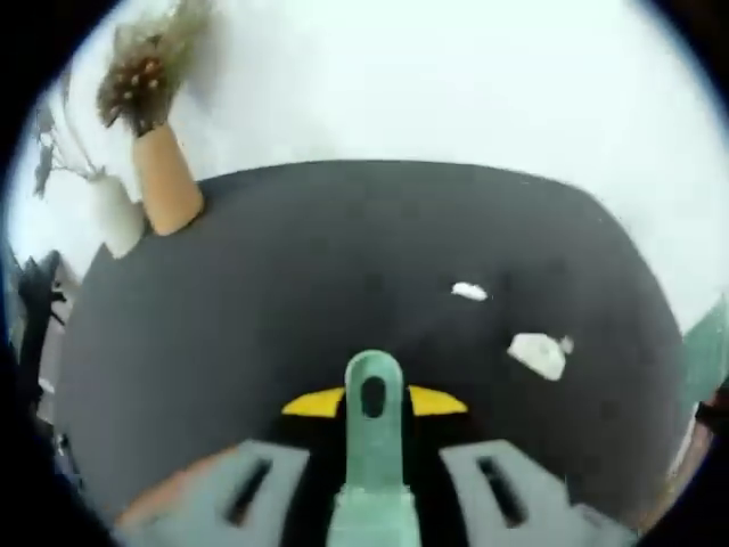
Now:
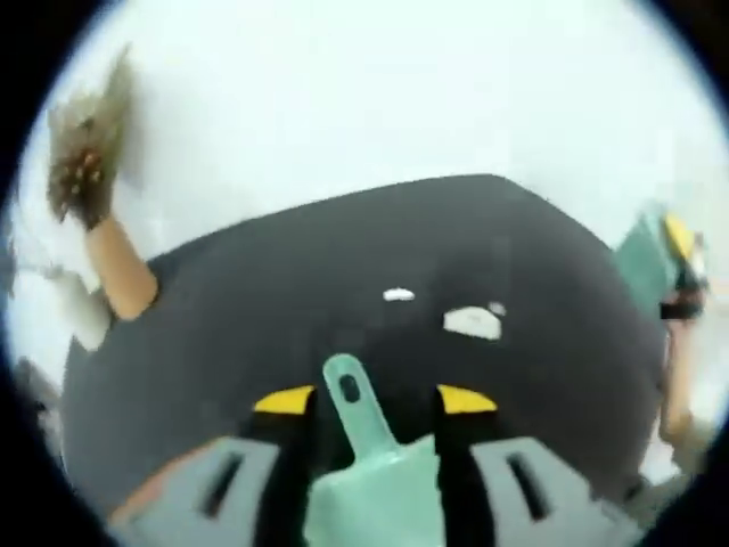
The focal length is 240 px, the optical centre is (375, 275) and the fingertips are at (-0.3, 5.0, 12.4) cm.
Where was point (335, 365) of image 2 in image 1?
[364, 365]
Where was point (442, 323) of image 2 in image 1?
[509, 344]
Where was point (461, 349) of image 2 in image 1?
[520, 384]
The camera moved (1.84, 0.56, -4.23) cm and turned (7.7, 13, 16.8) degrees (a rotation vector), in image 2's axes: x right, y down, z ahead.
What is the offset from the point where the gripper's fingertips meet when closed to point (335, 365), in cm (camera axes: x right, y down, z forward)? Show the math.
Same point in image 1: (364, 365)
Lens distortion: small
With the camera's turn undone = (364, 365) rotated by (-7.7, -13, -16.8) degrees = (341, 414)
Disparity in y = 414 - 365 = 49 px
Pixels from centre = 414 - 275 = 139 px
Depth = (focal length * move down - pixels from centre * move ahead) / disparity = (240 * 0.56 - 139 * (-4.23)) / 49 = (134.4 - (-587.97)) / 49 = 722.37 / 49 = 14.7 cm
Right of the camera ~ -2.6 cm
Down from the camera ~ 5.8 cm
From the fingertips = (right, down, depth) - fingertips = (-2.6, 5.8, 14.7) - (-0.3, 5.0, 12.4) = (-2.3, 0.8, 2.3) cm
If I closed now, would that point be between the fingertips? no
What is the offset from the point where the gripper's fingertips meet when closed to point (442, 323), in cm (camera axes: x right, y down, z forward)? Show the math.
Same point in image 1: (509, 344)
Lens distortion: too large to triangulate
Depth ~ 23.6 cm
Right of the camera ~ 6.8 cm
Down from the camera ~ 4.8 cm
From the fingertips = (right, down, depth) - fingertips = (6.8, 4.8, 23.6) - (-0.3, 5.0, 12.4) = (7.1, -0.2, 11.2) cm
If I closed now, would that point be between the fingertips? no
